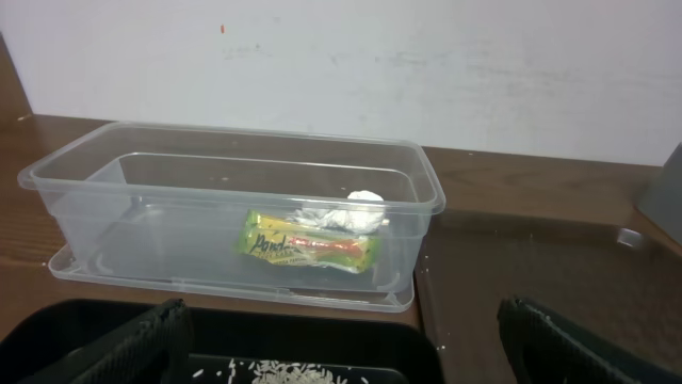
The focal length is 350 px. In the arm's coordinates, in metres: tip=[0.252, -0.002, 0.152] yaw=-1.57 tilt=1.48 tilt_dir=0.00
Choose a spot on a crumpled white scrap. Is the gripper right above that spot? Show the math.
Crumpled white scrap: at (360, 209)
Going straight down, the gripper lands: below the image
Gap right in the image ≈ 0.019 m
Gap up in the image ≈ 0.146 m
Image right, in the arm's axes = (cos(yaw), sin(yaw)) = (cos(-1.57), sin(-1.57)) = (0.001, -1.000)
Image up, in the arm's axes = (-sin(yaw), cos(yaw)) = (1.000, 0.001)
Move = gap right · image right + gap up · image up = 0.019 · (0.001, -1.000) + 0.146 · (1.000, 0.001) = (0.146, -0.019) m
Target = tip + move = (0.252, -0.002) + (0.146, -0.019) = (0.398, -0.021) m
Length of the move = √(0.146² + (-0.019)²) = 0.147 m
Lined up (within 0.02 m)? 0.147 ≥ 0.02, so no
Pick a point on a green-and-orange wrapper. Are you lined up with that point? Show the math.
Green-and-orange wrapper: at (307, 245)
Going straight down, the gripper lands: below the image
Gap right in the image ≈ -0.019 m
Gap up in the image ≈ 0.153 m
Image right, in the arm's axes = (cos(yaw), sin(yaw)) = (cos(-1.57), sin(-1.57)) = (0.001, -1.000)
Image up, in the arm's axes = (-sin(yaw), cos(yaw)) = (1.000, 0.001)
Move = gap right · image right + gap up · image up = -0.019 · (0.001, -1.000) + 0.153 · (1.000, 0.001) = (0.153, 0.019) m
Target = tip + move = (0.252, -0.002) + (0.153, 0.019) = (0.405, 0.017) m
Length of the move = √(0.153² + 0.019²) = 0.154 m
Lined up (within 0.02 m)? 0.154 ≥ 0.02, so no
